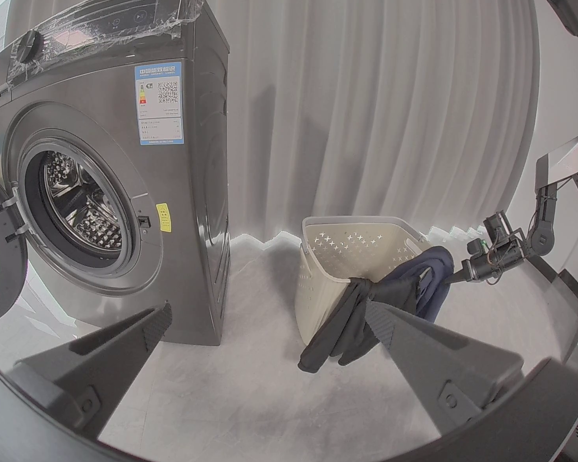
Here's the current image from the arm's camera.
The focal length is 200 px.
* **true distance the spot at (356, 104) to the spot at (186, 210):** 32 inches
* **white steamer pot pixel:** no white steamer pot visible
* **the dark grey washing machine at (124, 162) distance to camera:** 9 inches
